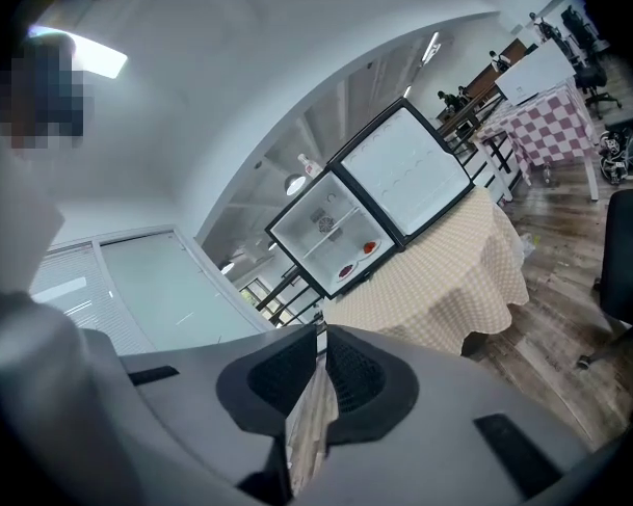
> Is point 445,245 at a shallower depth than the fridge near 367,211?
yes
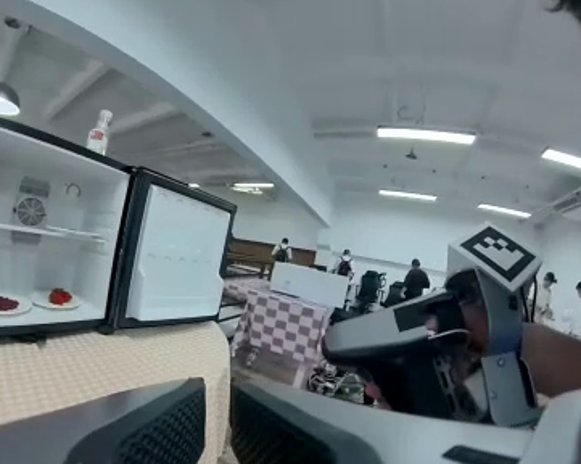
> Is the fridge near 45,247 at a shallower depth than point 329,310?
yes
